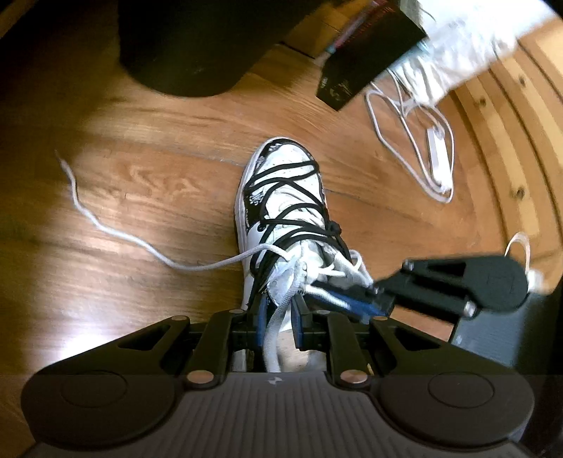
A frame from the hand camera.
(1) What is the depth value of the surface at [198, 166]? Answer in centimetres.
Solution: 26.6
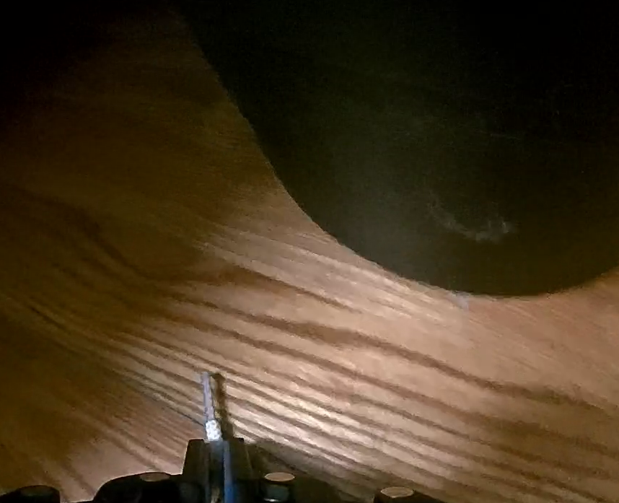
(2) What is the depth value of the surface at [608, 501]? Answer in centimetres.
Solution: 14.3
